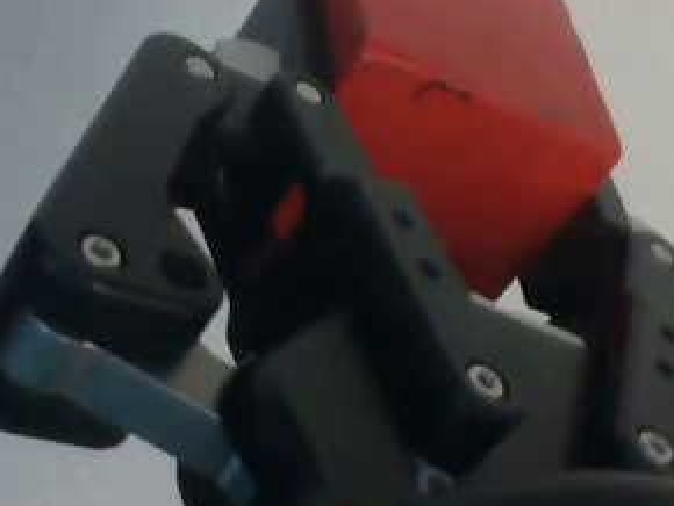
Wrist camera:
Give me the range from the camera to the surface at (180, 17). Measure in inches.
~17.3 in.
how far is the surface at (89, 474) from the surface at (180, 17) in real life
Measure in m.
~0.222 m.
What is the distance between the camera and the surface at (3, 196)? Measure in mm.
~480 mm.
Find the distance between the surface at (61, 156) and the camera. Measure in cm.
~47.1 cm.
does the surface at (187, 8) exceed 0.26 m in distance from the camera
Yes.
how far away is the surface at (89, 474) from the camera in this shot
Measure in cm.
~57.8 cm.
